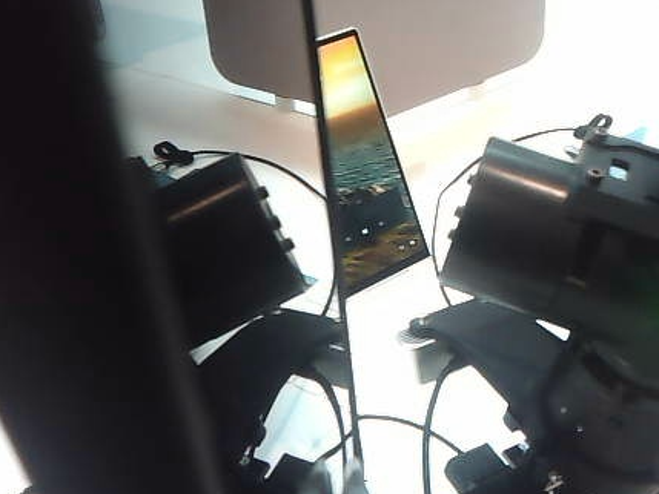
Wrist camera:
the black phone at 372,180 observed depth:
55.1 centimetres.
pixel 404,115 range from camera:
80.4 centimetres.
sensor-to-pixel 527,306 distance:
24.0 centimetres.
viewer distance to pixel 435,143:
75.0 centimetres.
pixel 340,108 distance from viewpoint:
53.2 centimetres.
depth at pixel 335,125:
53.2 centimetres.
